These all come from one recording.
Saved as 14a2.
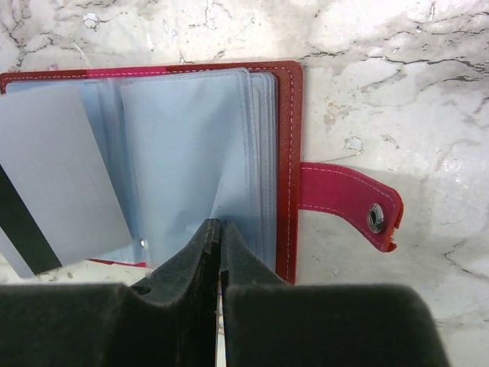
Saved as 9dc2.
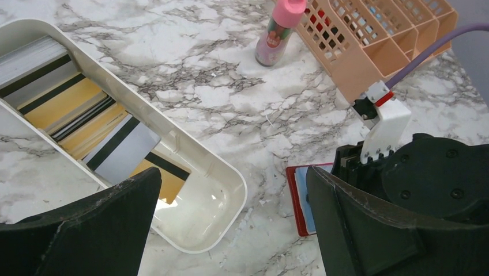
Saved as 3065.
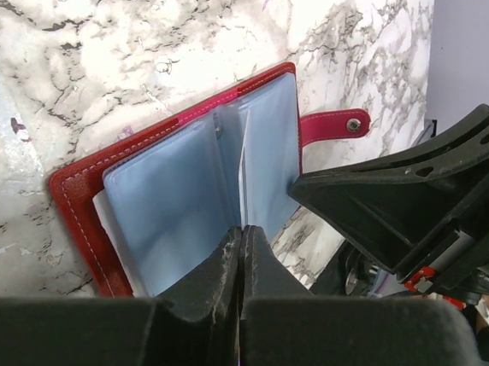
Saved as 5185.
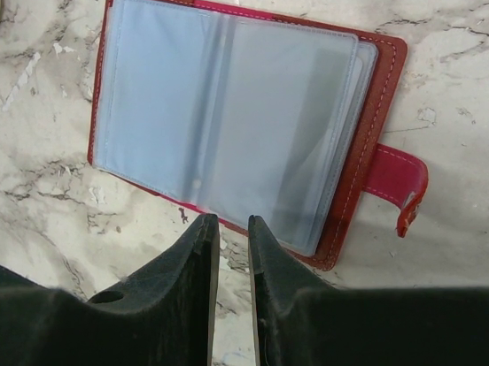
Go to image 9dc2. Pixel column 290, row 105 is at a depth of 43.8 centimetres.
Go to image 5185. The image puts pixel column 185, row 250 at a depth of 10.5 centimetres.
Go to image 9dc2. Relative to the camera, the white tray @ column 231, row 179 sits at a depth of 31.6 centimetres.
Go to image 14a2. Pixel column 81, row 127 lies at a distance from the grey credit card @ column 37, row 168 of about 2.4 centimetres.
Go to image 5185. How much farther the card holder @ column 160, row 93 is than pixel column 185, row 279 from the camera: 10.6 centimetres.
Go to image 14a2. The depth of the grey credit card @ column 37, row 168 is 12.6 centimetres.
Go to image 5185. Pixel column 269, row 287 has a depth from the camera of 7.8 centimetres.
